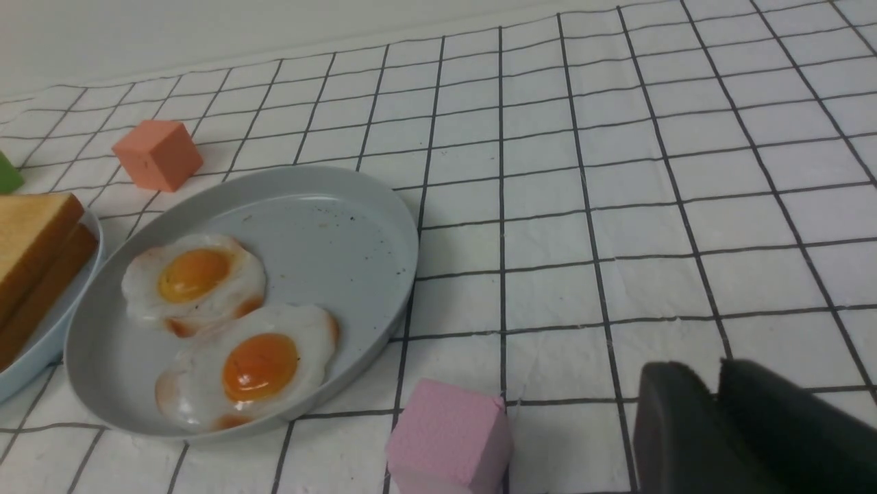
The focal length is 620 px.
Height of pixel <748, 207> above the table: 0.0 centimeters
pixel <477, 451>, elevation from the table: 3.8 centimeters
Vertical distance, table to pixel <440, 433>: 3.6 centimeters
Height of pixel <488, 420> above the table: 3.7 centimeters
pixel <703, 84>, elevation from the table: 0.0 centimeters
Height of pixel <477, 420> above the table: 3.7 centimeters
